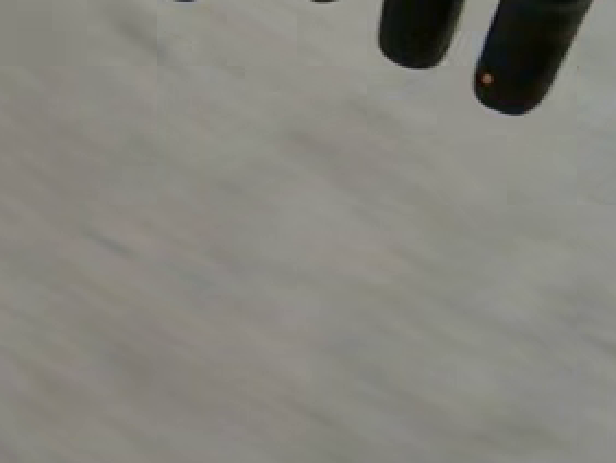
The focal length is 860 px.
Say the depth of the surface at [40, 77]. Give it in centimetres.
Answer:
~57.7 centimetres
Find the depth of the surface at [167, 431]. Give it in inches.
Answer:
~22.4 inches
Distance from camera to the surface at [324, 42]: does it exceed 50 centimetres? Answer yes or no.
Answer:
yes
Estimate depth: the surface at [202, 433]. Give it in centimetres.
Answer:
~57.5 centimetres
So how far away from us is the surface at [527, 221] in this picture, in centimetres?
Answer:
~66.9 centimetres
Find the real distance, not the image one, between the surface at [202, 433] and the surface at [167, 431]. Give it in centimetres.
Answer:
~2.4 centimetres
